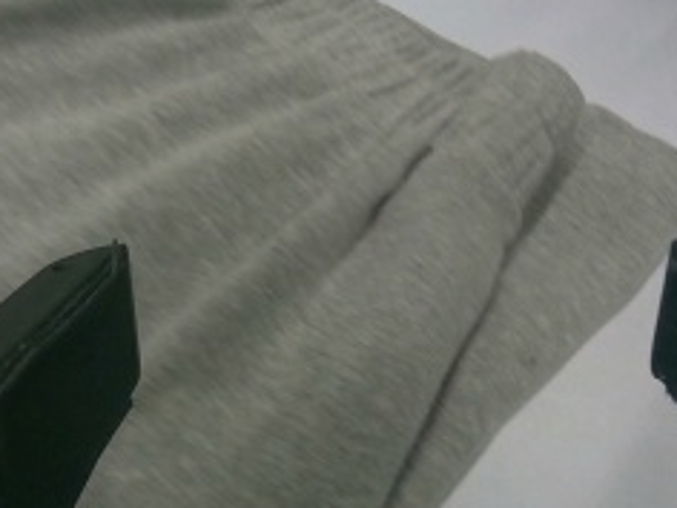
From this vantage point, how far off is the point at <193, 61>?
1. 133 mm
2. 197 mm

2. 197 mm

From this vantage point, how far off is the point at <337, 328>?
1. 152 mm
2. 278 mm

1. 152 mm

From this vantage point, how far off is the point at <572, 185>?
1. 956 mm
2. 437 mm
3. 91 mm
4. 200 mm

4. 200 mm

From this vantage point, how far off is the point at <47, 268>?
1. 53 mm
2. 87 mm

2. 87 mm

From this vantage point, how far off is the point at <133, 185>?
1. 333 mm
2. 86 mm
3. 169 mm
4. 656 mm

3. 169 mm

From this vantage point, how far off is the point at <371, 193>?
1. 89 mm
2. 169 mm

2. 169 mm

